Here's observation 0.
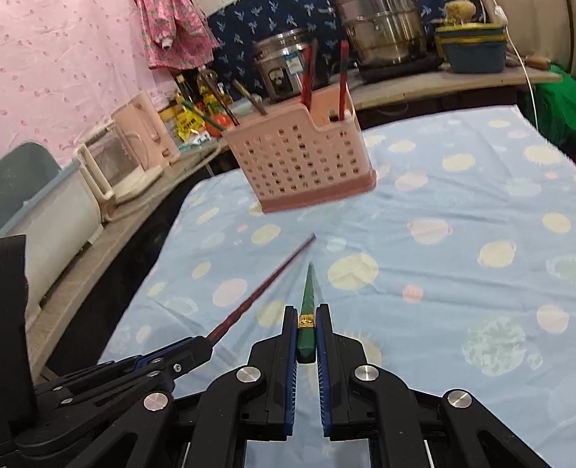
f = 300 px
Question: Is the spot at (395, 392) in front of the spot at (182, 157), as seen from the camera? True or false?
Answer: True

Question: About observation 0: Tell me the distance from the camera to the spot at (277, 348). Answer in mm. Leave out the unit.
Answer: 93

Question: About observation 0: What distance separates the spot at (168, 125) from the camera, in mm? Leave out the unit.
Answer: 1051

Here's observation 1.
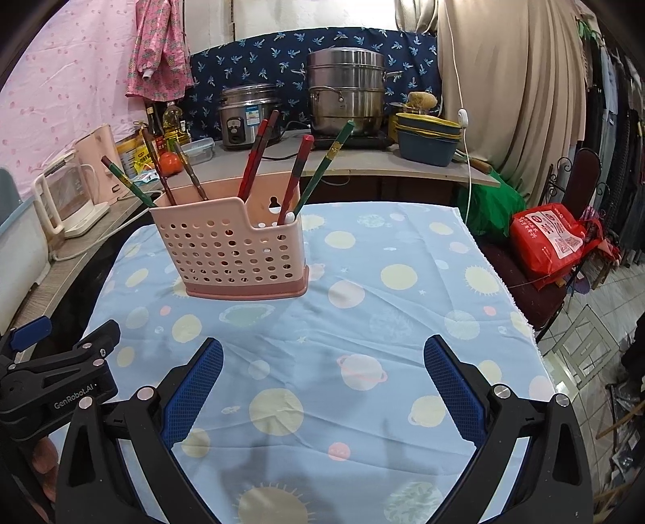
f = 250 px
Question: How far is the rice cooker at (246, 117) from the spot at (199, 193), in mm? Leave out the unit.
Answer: 670

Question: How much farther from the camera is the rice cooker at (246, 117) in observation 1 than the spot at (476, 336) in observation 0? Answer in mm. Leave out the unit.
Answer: 568

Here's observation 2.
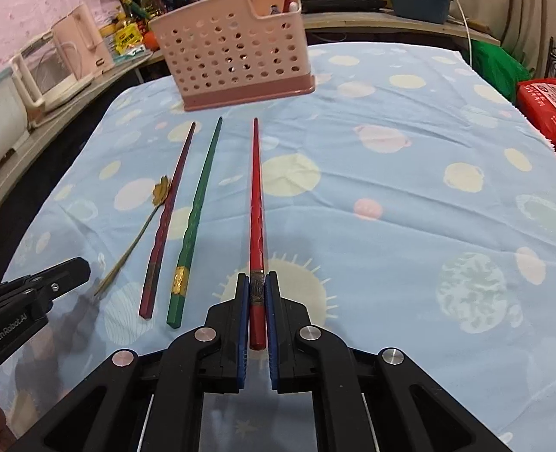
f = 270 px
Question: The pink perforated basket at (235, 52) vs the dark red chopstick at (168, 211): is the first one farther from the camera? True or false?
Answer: True

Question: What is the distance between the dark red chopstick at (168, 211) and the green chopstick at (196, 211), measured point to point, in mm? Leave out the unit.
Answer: 29

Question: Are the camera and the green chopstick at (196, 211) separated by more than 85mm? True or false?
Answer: True

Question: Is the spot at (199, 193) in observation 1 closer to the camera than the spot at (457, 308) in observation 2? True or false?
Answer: False

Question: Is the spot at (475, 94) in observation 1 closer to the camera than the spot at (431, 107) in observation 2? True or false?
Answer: False

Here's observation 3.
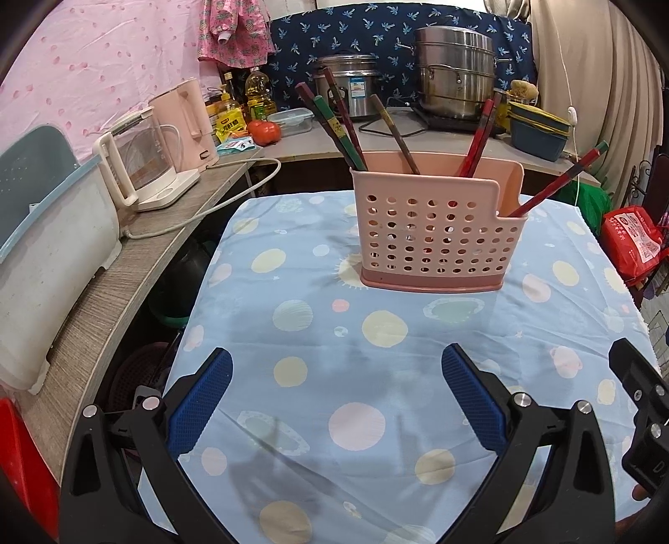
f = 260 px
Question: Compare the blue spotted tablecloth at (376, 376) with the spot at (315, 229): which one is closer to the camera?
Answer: blue spotted tablecloth at (376, 376)

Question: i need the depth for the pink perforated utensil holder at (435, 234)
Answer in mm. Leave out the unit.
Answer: 240

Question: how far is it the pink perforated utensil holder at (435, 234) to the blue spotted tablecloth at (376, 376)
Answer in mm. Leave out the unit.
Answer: 150

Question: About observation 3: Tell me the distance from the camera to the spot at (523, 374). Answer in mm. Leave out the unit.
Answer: 196

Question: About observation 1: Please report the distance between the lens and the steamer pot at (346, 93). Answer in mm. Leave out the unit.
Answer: 641

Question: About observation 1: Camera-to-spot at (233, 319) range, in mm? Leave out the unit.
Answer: 300

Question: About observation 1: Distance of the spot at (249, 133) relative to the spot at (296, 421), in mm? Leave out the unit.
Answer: 921

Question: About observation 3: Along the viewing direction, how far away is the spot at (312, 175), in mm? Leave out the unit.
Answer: 746

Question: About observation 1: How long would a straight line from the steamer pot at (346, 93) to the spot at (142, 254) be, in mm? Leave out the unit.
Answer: 727

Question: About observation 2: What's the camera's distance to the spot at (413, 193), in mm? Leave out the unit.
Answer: 174

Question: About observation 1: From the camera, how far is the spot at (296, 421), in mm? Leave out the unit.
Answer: 203

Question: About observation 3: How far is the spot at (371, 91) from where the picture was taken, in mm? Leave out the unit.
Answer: 727

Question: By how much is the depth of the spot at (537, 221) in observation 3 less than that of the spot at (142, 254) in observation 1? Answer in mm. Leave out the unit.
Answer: 61

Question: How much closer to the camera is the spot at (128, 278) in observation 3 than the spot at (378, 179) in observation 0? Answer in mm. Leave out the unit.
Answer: 131

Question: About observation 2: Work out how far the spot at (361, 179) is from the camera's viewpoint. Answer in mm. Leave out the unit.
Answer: 192

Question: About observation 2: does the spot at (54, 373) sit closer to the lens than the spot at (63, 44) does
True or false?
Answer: True

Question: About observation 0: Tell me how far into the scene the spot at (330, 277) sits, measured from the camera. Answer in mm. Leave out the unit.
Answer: 308

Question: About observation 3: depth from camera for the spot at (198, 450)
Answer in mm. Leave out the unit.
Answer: 182

